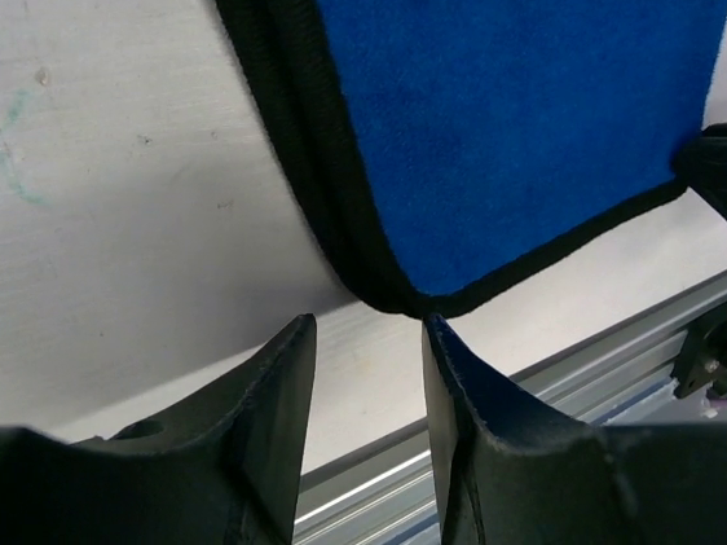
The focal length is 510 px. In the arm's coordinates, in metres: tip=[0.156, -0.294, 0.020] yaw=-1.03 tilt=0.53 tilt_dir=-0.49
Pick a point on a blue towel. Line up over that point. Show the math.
Blue towel: pixel (490, 86)
Going straight down, the gripper lands at: (356, 302)
Error right in the image: about 0.040 m
Error up in the image: about 0.062 m
Image right, in the arm's axes = (cos(yaw), sin(yaw)) = (cos(-1.03), sin(-1.03)) = (0.515, -0.857)
Image up, in the arm's axes = (-sin(yaw), cos(yaw)) = (0.857, 0.515)
Move = error right * image right + error up * image up = 0.040 * (0.515, -0.857) + 0.062 * (0.857, 0.515) = (0.074, -0.002) m
Target = tip + move = (0.156, -0.294) + (0.074, -0.002) = (0.230, -0.296) m
Length of the move = sqrt(0.074^2 + (-0.002)^2) = 0.074 m
Lined up to begin with (within 0.02 m)? 0.074 >= 0.02, so no
